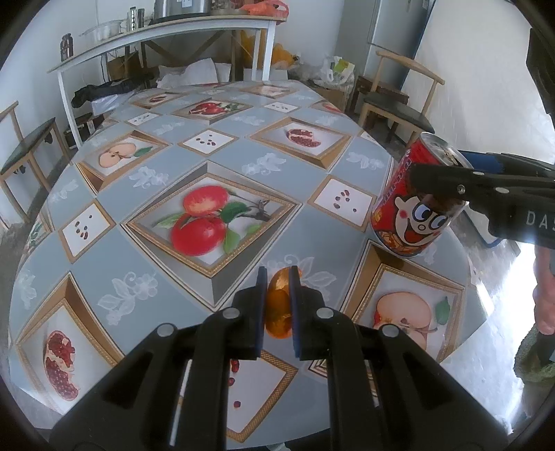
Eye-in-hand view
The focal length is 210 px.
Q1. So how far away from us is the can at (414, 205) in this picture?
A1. The can at (414, 205) sits about 12.8 centimeters away.

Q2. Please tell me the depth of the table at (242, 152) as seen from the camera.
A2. The table at (242, 152) sits about 27.1 centimeters away.

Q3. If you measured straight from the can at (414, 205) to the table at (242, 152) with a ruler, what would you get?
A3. ~21.7 centimeters

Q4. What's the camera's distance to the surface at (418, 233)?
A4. It's about 13.6 centimeters away.

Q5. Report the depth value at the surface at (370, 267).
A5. It's 17.6 centimeters away.

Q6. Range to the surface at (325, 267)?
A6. I'd say 17.2 centimeters.

